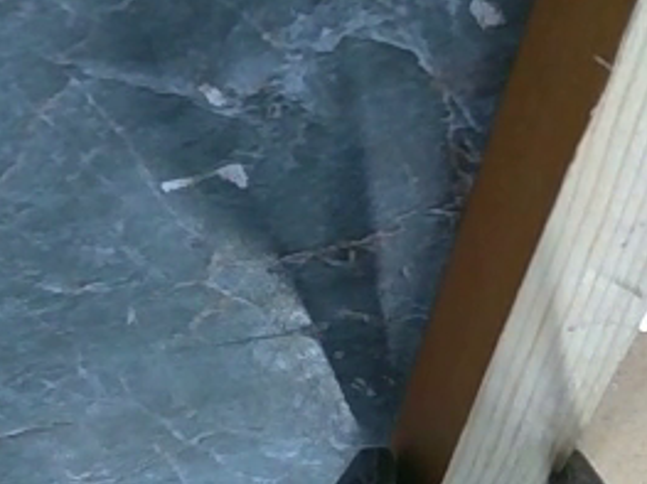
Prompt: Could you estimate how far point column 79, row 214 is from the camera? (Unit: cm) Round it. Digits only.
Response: 12

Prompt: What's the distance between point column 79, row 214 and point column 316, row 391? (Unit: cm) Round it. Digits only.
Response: 4

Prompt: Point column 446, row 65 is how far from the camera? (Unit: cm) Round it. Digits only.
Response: 11

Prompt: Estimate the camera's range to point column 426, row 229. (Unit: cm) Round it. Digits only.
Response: 12

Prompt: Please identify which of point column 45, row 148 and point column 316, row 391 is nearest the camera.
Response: point column 45, row 148

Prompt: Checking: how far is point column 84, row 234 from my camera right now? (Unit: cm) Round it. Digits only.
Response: 12

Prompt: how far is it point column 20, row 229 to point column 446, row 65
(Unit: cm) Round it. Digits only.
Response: 5

